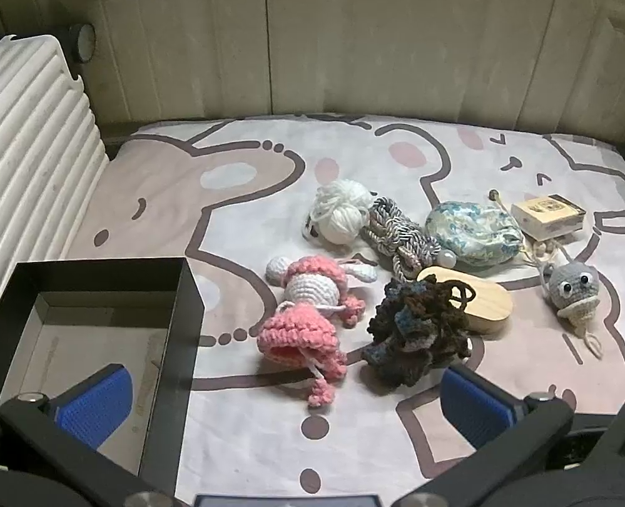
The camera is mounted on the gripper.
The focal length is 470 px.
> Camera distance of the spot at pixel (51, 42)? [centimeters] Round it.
Looks like 43 centimeters.
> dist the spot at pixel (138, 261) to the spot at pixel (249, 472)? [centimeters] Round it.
Best guess: 20 centimeters.
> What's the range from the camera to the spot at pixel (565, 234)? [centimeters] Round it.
The camera is 45 centimeters from the spot at pixel (565, 234).
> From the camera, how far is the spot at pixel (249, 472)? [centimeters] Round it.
Depth: 31 centimeters.
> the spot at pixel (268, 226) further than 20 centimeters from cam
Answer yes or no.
yes
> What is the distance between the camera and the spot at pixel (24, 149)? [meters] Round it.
Estimated at 0.41 meters.
